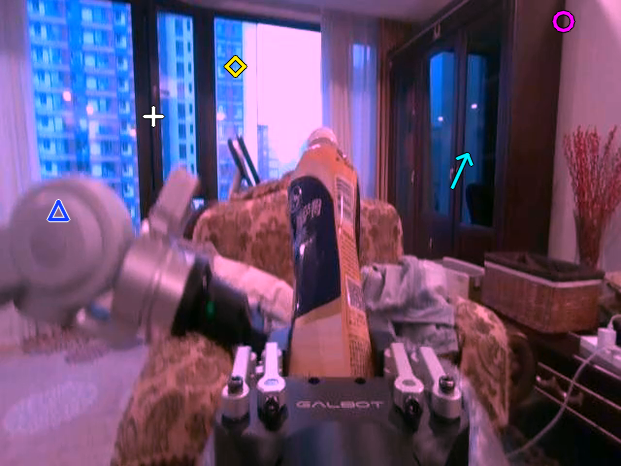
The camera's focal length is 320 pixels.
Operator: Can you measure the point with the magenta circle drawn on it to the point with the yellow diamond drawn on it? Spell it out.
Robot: two hundred eighty-two centimetres
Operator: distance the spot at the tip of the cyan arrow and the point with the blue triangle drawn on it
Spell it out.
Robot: two hundred forty-nine centimetres
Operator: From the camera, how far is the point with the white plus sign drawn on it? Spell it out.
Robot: three hundred twenty-three centimetres
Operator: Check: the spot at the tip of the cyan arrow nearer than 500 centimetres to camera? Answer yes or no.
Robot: yes
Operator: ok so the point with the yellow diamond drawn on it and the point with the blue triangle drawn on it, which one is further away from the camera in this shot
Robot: the point with the yellow diamond drawn on it
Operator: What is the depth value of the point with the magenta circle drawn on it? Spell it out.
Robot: two hundred centimetres
